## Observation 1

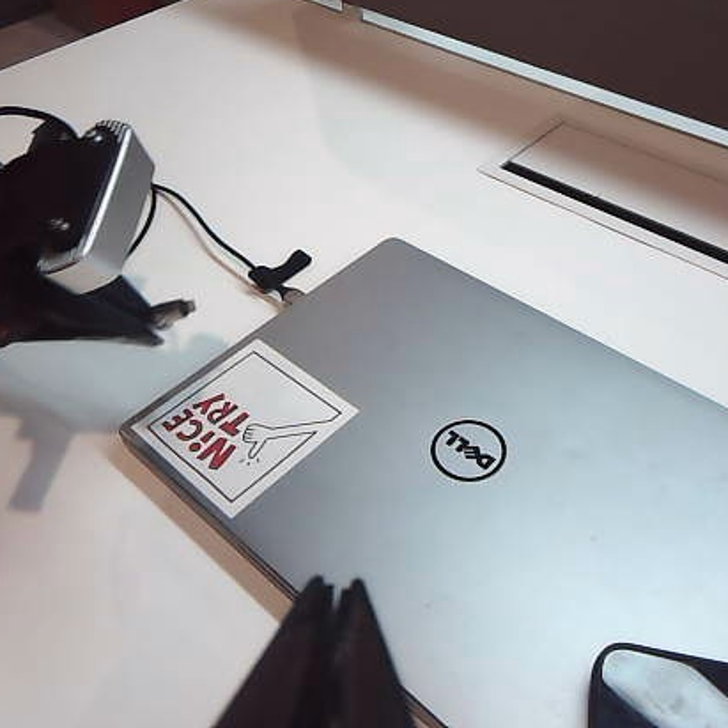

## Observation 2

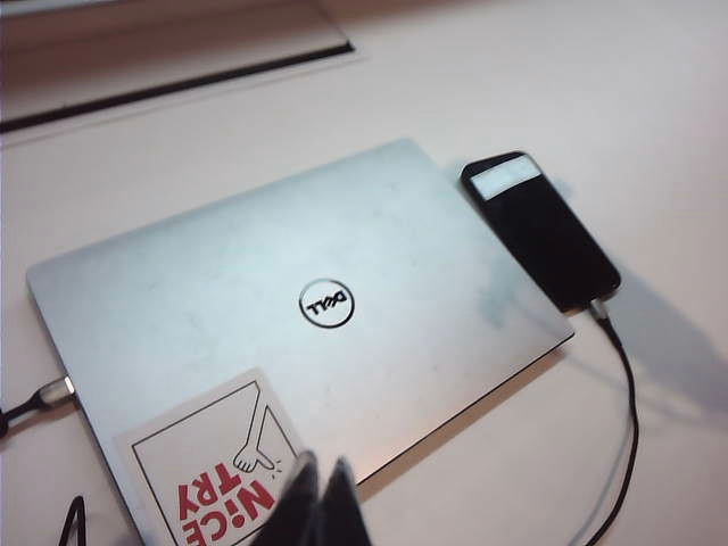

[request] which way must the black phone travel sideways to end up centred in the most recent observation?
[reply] left
